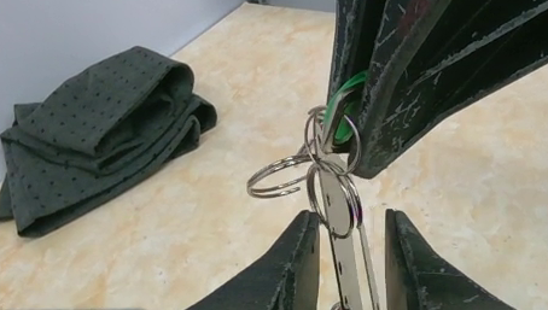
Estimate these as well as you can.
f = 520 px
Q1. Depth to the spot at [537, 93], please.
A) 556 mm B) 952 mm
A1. A)

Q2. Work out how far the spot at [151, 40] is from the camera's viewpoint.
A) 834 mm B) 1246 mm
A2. A)

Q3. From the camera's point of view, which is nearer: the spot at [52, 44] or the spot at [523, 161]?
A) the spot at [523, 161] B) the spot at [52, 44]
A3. A)

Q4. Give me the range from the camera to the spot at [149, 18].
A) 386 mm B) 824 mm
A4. B)

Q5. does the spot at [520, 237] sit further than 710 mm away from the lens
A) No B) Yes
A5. A)

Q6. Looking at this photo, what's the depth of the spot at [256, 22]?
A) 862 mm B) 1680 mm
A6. A)

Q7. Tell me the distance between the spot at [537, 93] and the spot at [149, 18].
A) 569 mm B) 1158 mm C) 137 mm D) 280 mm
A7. A)

